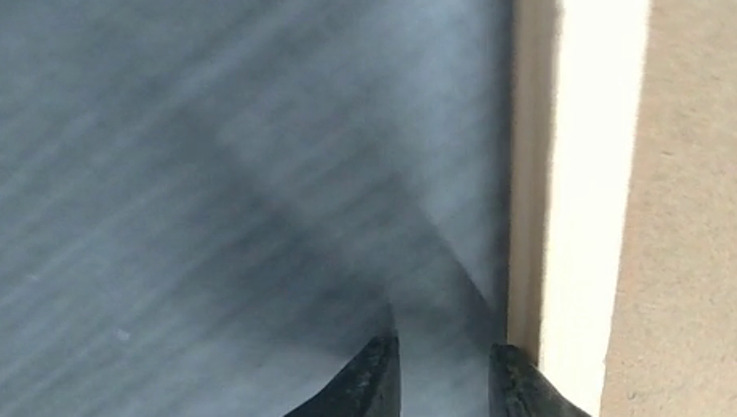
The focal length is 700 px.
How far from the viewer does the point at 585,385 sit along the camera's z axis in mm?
156

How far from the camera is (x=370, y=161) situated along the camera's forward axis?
129mm

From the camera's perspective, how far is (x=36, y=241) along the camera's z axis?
12.9 centimetres

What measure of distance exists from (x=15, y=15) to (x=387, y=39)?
5.6 centimetres

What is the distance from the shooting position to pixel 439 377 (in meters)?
0.153

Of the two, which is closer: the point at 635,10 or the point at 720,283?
the point at 635,10

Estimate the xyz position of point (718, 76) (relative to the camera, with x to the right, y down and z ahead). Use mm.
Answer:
(67, -25, 127)

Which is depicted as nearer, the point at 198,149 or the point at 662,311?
the point at 198,149

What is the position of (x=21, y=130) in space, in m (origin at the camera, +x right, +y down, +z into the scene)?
(-0.055, -0.012, 0.120)

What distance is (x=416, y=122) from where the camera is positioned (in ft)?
0.417

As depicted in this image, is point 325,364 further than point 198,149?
Yes

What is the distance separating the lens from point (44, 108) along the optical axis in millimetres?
119

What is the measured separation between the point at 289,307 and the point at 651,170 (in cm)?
7.7

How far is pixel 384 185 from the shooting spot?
0.431 ft

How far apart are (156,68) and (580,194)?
0.258 feet

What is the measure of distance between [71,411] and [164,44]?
3.07 inches

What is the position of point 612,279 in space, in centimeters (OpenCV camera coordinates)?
(5.3, 1.5, 14.4)

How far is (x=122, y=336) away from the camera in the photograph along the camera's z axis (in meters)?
0.139

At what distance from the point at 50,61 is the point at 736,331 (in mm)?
152

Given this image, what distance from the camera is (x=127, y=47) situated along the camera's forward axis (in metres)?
0.117

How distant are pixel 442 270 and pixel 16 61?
0.081 meters
